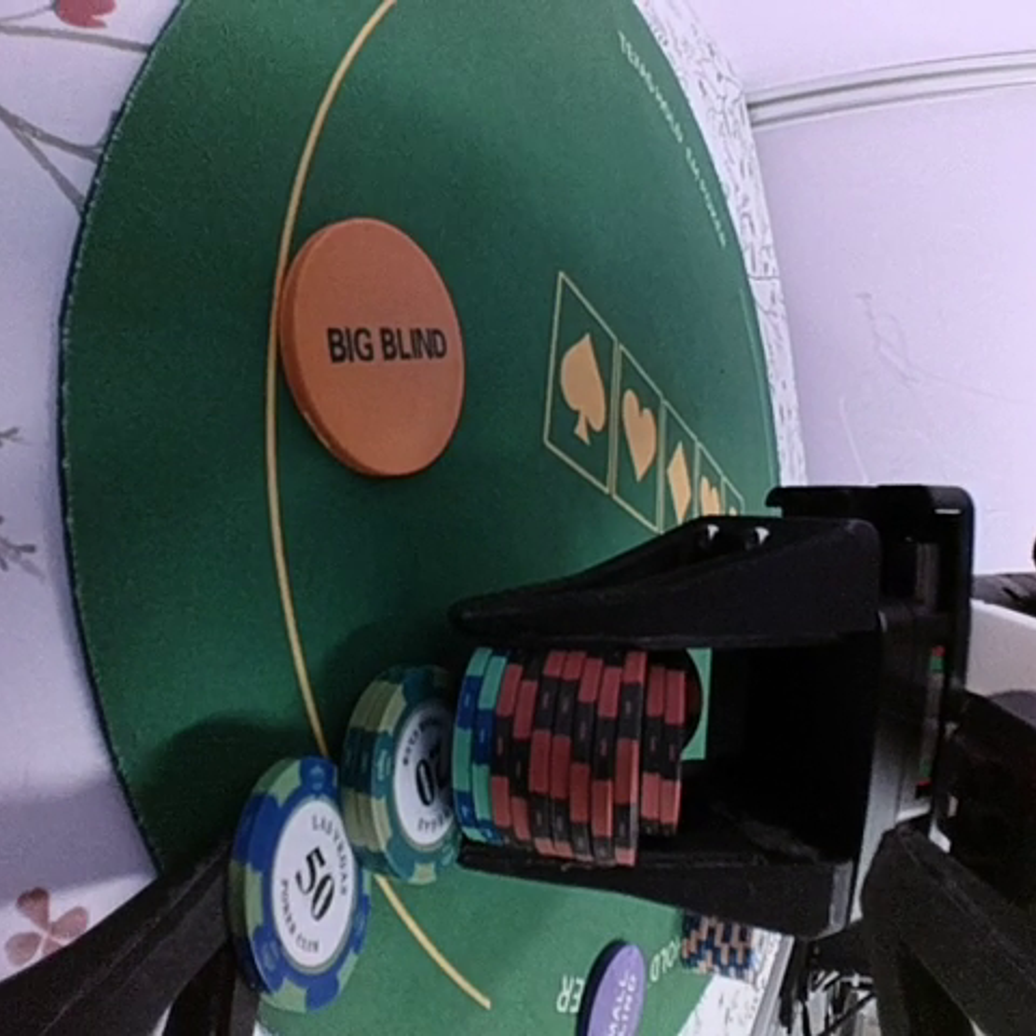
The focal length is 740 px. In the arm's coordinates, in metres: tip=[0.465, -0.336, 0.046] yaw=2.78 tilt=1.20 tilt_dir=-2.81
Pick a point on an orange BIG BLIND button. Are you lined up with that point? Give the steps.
Orange BIG BLIND button: pixel (370, 324)
Where the gripper would land if it went straight down: (567, 881)
Error right in the picture: about -0.002 m
Error up in the picture: about 0.090 m
Picture right, in the arm's axes = (cos(yaw), sin(yaw)) = (cos(2.78), sin(2.78)) = (-0.935, 0.354)
Picture up, in the arm's axes = (-sin(yaw), cos(yaw)) = (-0.354, -0.935)
Move = error right * picture right + error up * picture up = -0.002 * (-0.935, 0.354) + 0.090 * (-0.354, -0.935) = (-0.030, -0.085) m
Goal = tip + move = (0.465, -0.336) + (-0.030, -0.085) = (0.435, -0.421) m
Length of the move = sqrt((-0.030)^2 + (-0.085)^2) = 0.090 m
Lined up (within 0.02 m)? 0.090 >= 0.02, so no
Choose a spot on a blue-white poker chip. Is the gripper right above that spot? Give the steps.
Blue-white poker chip: pixel (298, 883)
Where the gripper would land if it went straight down: (567, 881)
Error right in the picture: about -0.020 m
Error up in the picture: about -0.001 m
Picture right, in the arm's axes = (cos(yaw), sin(yaw)) = (cos(2.78), sin(2.78)) = (-0.935, 0.354)
Picture up, in the arm's axes = (-sin(yaw), cos(yaw)) = (-0.354, -0.935)
Move = error right * picture right + error up * picture up = -0.020 * (-0.935, 0.354) + (-0.001) * (-0.354, -0.935) = (0.019, -0.006) m
Goal = tip + move = (0.465, -0.336) + (0.019, -0.006) = (0.484, -0.342) m
Length of the move = sqrt(0.019^2 + (-0.006)^2) = 0.01992 m
Lined up (within 0.02 m)? 0.01992 < 0.02, so yes
